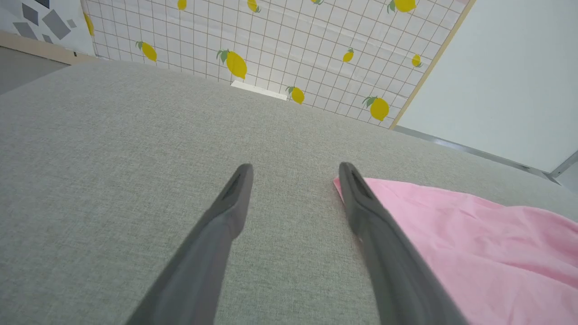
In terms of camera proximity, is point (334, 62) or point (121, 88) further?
point (334, 62)

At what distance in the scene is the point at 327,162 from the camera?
0.264 metres

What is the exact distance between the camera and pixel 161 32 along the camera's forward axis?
77.4 cm

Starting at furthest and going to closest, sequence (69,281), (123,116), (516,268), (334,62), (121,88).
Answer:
(334,62) → (121,88) → (123,116) → (516,268) → (69,281)

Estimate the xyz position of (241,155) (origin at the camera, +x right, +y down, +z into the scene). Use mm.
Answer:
(-49, 2, 236)

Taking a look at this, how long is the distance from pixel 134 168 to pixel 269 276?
0.149 metres

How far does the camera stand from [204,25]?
2.451 ft

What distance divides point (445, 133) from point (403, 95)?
0.494m

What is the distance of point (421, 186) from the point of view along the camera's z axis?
26.4 cm

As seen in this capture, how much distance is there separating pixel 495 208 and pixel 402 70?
2.130 ft

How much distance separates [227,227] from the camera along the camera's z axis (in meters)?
0.077

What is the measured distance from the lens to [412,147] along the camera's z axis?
363mm

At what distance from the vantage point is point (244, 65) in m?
0.822

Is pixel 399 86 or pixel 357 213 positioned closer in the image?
pixel 357 213

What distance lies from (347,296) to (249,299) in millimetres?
71

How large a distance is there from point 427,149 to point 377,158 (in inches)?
5.64

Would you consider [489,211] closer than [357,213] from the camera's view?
No

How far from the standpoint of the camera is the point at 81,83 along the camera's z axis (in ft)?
0.920

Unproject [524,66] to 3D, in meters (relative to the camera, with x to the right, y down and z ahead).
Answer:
(1.017, -0.372, 0.885)

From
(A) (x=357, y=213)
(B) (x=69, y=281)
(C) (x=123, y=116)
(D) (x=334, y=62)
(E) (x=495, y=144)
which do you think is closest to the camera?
(A) (x=357, y=213)

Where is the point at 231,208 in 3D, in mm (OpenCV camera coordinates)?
(-21, 21, 82)

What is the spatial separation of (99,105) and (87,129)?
47 millimetres

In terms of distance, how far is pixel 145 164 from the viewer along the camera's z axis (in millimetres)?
200
